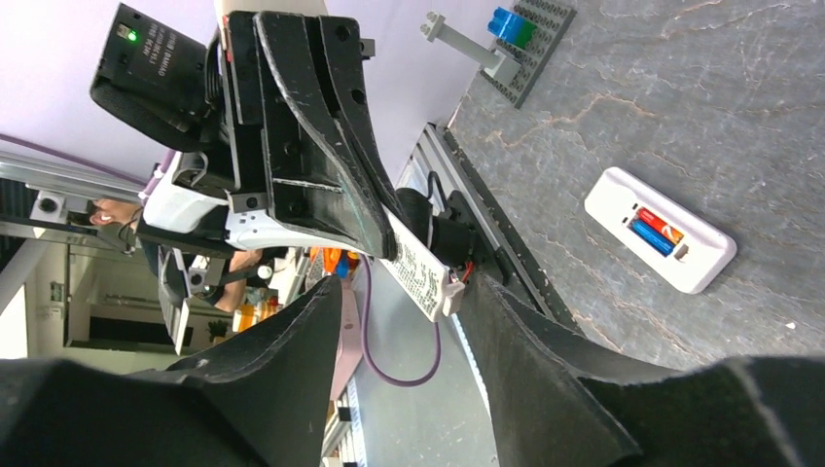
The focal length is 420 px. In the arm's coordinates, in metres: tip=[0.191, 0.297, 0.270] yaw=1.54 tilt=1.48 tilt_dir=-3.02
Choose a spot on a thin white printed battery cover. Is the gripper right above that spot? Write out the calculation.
Thin white printed battery cover: pixel (416, 268)
Spot straight below the gripper: (423, 286)
Error right in the picture ≈ -0.001 m
Error up in the picture ≈ 0.007 m
Picture right, in the arm's axes = (cos(yaw), sin(yaw)) = (cos(1.54), sin(1.54)) = (0.031, 1.000)
Picture up, in the arm's axes = (-sin(yaw), cos(yaw)) = (-1.000, 0.031)
Move = error right × picture right + error up × picture up = -0.001 × (0.031, 1.000) + 0.007 × (-1.000, 0.031) = (-0.007, -0.001) m
Goal = tip + move = (0.191, 0.297) + (-0.007, -0.001) = (0.184, 0.296) m
Distance to move = √((-0.007)² + (-0.001)²) = 0.007 m
Lined up (within 0.02 m)? 0.007 < 0.02, so yes
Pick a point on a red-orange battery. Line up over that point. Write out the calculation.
Red-orange battery: pixel (671, 233)
Spot straight below the gripper: (423, 286)
Error right in the picture ≈ -0.021 m (as if seen from straight overhead; perspective puts the point's pixel right of the landing spot)
Error up in the picture ≈ 0.094 m
Picture right, in the arm's axes = (cos(yaw), sin(yaw)) = (cos(1.54), sin(1.54)) = (0.031, 1.000)
Picture up, in the arm's axes = (-sin(yaw), cos(yaw)) = (-1.000, 0.031)
Move = error right × picture right + error up × picture up = -0.021 × (0.031, 1.000) + 0.094 × (-1.000, 0.031) = (-0.095, -0.018) m
Goal = tip + move = (0.191, 0.297) + (-0.095, -0.018) = (0.096, 0.279) m
Distance to move = √((-0.095)² + (-0.018)²) = 0.097 m
Already lined up (within 0.02 m)? 0.097 ≥ 0.02, so no
